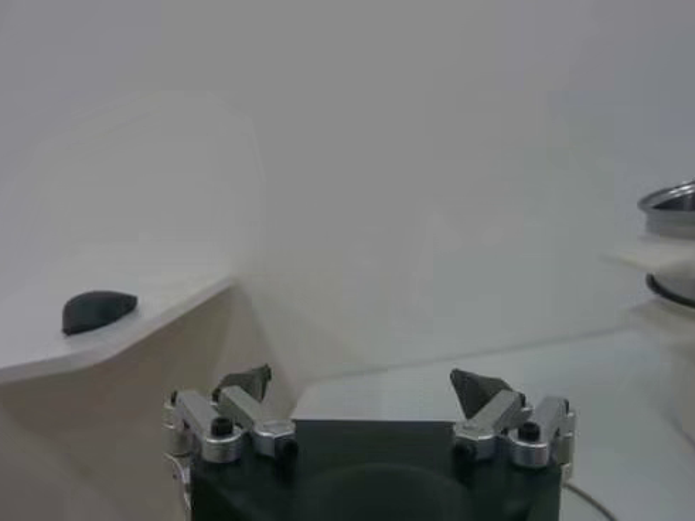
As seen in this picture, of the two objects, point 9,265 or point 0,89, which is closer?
point 0,89

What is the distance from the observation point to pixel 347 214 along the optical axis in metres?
0.70

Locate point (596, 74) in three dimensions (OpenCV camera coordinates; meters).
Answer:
(0.333, -0.249, 0.621)

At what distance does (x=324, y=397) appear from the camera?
27.67 inches

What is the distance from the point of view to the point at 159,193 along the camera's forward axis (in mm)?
735

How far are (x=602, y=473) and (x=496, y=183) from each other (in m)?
0.39

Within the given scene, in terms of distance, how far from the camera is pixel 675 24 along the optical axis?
598 mm

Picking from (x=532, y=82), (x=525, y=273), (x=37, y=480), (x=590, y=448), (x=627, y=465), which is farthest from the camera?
(x=37, y=480)

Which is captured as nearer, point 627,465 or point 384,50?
point 627,465

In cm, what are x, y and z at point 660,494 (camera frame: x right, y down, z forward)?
(25.3, 18.9, 37.3)

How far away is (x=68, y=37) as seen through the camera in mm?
692

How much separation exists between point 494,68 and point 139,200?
56.9 cm

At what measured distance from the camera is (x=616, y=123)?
63.1 cm

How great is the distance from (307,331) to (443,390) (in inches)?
9.39

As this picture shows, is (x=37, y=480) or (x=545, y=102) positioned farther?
(x=37, y=480)

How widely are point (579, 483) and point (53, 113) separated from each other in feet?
2.80

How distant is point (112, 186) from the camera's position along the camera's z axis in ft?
2.43

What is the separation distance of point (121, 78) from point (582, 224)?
71.5 centimetres

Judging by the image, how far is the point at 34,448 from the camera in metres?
0.89

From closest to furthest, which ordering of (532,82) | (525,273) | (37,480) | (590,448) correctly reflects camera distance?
(590,448)
(532,82)
(525,273)
(37,480)

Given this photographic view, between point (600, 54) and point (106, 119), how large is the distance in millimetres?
719

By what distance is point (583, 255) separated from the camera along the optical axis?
26.48 inches

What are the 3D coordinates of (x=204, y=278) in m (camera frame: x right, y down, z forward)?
(-0.224, 0.028, 0.727)
